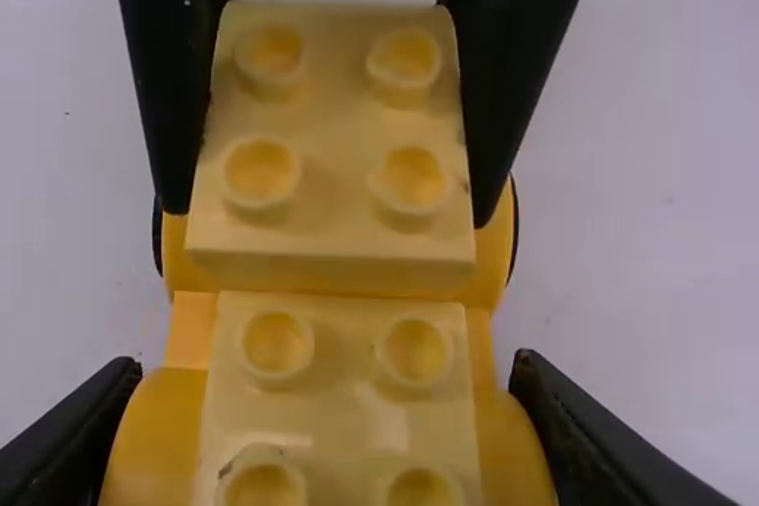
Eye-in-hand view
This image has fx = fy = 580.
the yellow blocks at (336, 144) gripper-relative location:
0.2 cm right, 4.5 cm up and 0.4 cm back
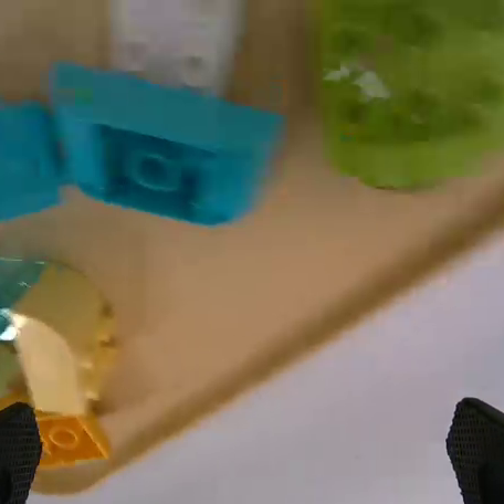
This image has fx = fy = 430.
the orange block at (71, 441) gripper-relative location:
7.7 cm left, 8.0 cm down and 6.8 cm forward
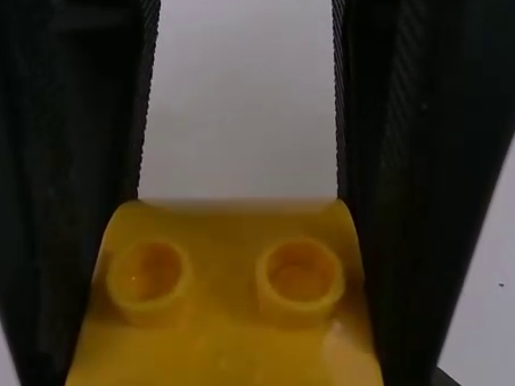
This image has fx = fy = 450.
the studded yellow block at (228, 329) gripper-relative location:
0.1 cm left, 3.7 cm up and 2.9 cm back
